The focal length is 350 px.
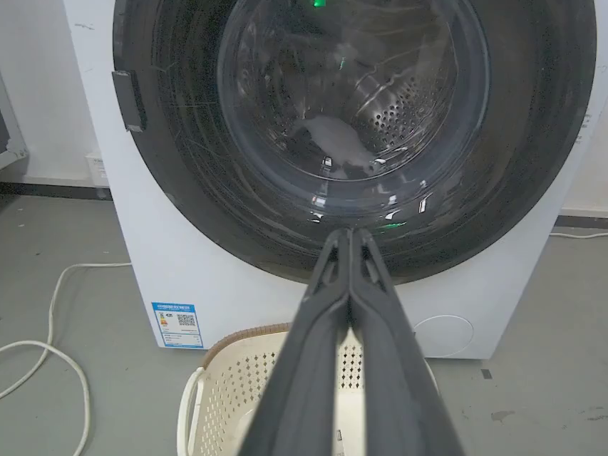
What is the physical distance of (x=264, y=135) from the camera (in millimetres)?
456

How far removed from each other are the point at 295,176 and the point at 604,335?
30.30 inches

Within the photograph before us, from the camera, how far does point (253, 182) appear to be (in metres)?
0.455

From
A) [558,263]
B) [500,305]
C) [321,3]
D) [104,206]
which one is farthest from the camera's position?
[104,206]

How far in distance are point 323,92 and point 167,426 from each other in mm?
552

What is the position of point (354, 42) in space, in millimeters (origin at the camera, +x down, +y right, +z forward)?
(-214, 57, 388)

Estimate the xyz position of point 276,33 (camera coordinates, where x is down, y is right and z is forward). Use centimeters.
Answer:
(-21.8, -3.2, 38.9)

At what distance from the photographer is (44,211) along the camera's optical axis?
3.700ft

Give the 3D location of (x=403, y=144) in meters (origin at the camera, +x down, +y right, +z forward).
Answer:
(-0.112, 0.132, 0.451)

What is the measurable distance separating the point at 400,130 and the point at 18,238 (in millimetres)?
1064

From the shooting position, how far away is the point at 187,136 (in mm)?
413

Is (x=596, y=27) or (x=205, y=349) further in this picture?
(x=205, y=349)

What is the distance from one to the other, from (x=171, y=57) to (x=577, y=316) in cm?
93.2

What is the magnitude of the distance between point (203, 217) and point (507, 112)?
0.376 m

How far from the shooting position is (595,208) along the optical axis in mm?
986

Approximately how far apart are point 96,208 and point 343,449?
1.007 m

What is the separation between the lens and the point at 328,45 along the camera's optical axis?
395 millimetres

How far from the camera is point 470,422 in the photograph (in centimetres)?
55.1

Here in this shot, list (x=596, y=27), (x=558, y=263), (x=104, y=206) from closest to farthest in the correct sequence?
1. (x=596, y=27)
2. (x=558, y=263)
3. (x=104, y=206)

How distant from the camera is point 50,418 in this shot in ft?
1.942

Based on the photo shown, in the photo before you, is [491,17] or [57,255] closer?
[491,17]

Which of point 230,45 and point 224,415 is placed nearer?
point 230,45

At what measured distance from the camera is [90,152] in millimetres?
1099
